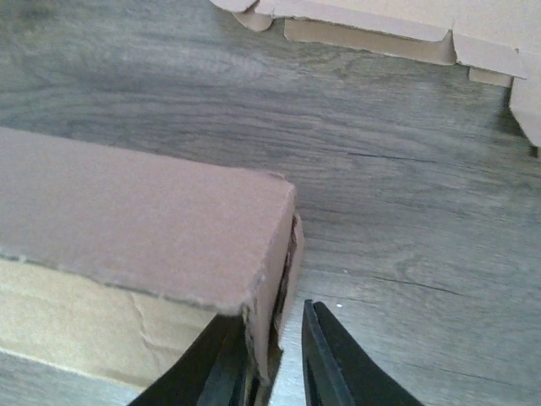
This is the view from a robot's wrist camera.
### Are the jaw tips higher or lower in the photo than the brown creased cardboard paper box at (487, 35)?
In the photo, the jaw tips appear lower than the brown creased cardboard paper box at (487, 35).

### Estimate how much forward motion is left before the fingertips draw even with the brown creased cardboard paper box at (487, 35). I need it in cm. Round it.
26 centimeters in the pointing direction.

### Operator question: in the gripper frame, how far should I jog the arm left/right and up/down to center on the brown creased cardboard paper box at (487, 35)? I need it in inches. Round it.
The gripper should go 8 inches right and 3 inches up.

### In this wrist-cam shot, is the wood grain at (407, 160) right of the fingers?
Yes

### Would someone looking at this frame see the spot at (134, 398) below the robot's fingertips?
Yes.

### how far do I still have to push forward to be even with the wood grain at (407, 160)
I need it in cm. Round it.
20 centimeters forward.

